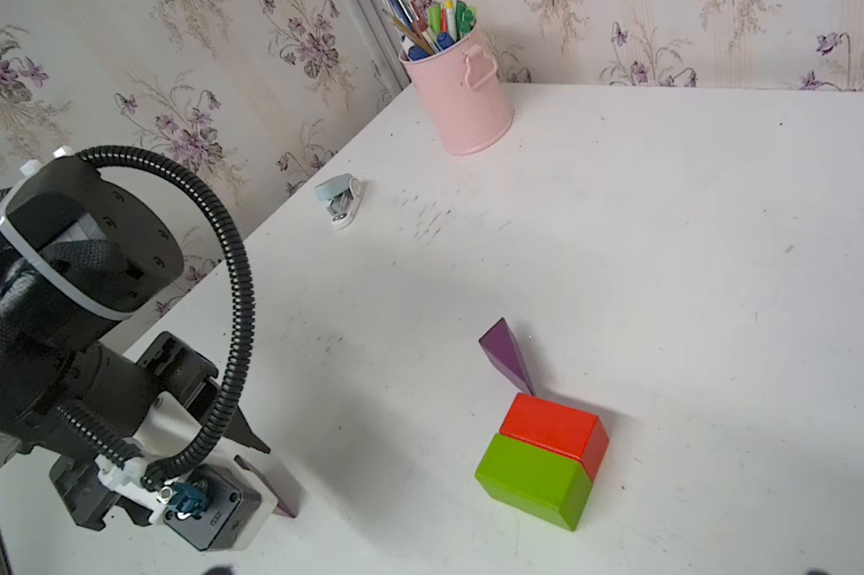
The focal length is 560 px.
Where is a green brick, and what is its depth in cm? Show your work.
Pixel: (527, 477)
Edges: (482, 459), (586, 500)
Apparent size = √((586 - 482)² + (500 - 459)²) = 112 px
True size ≈ 6.6 cm
Depth = focal length × true size / apparent size = 560 × 6.6 / 112 = 33.0 cm
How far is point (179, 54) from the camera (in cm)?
68.4
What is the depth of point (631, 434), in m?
0.35
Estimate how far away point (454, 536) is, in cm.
35.1
